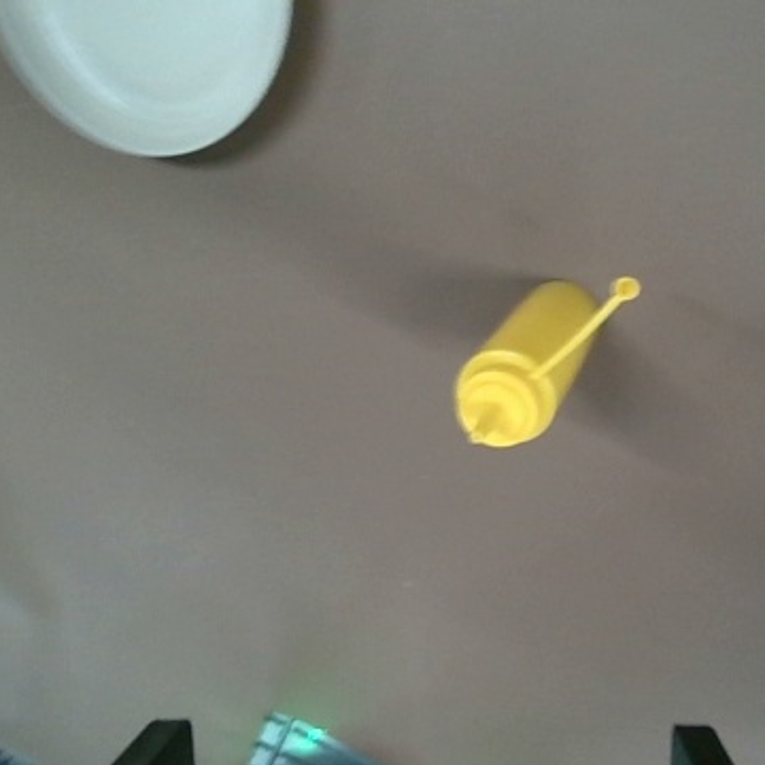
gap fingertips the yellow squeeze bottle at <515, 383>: 0.22m
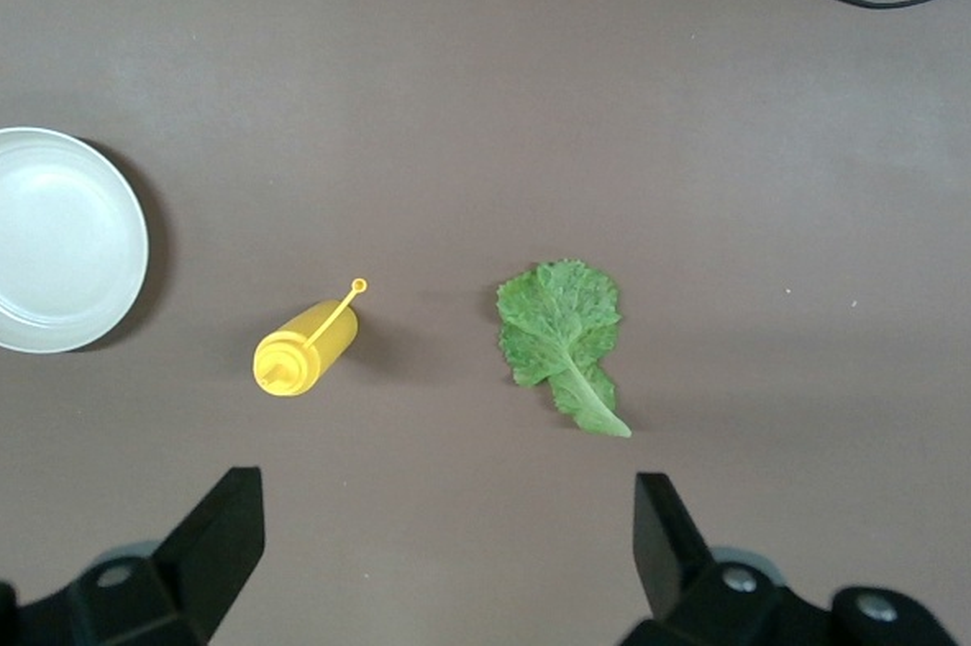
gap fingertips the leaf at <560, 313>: 0.41m
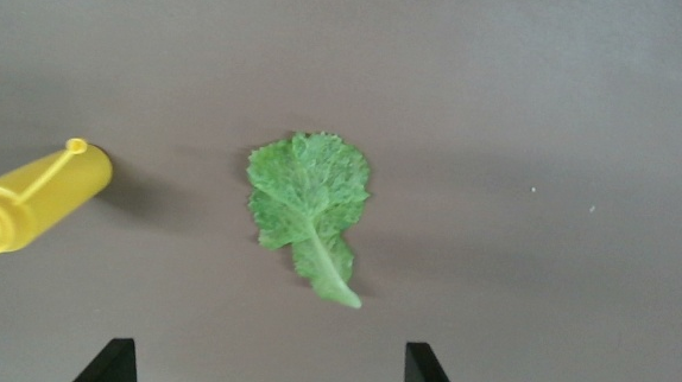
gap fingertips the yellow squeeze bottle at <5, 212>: 0.22m
